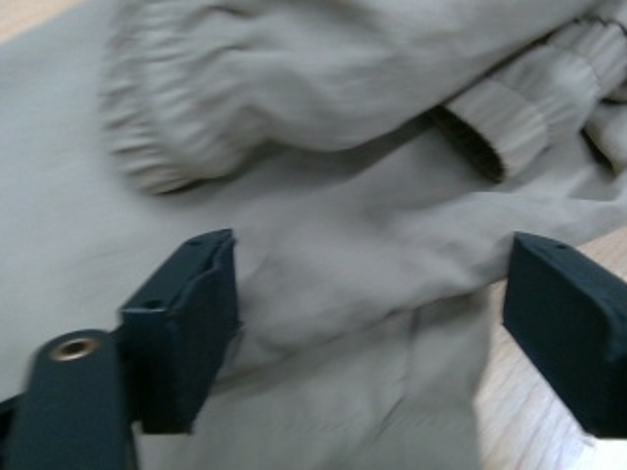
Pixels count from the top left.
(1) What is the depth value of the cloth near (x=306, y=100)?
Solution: About 4.1 inches.
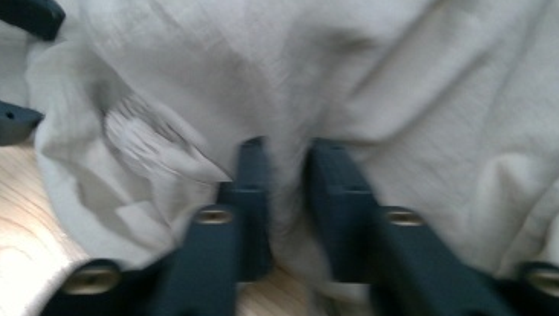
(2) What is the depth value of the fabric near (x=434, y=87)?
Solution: About 5.4 inches.
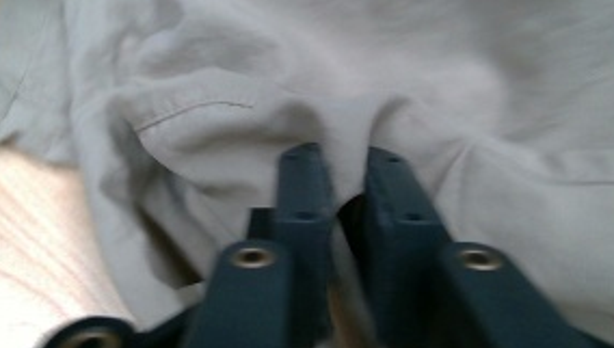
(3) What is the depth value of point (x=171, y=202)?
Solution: About 5.9 inches.
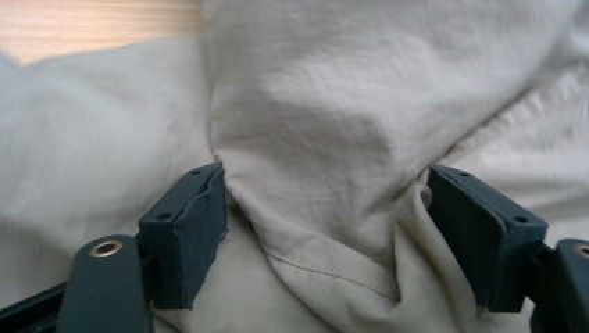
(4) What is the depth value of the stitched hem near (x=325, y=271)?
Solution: About 3.6 inches.
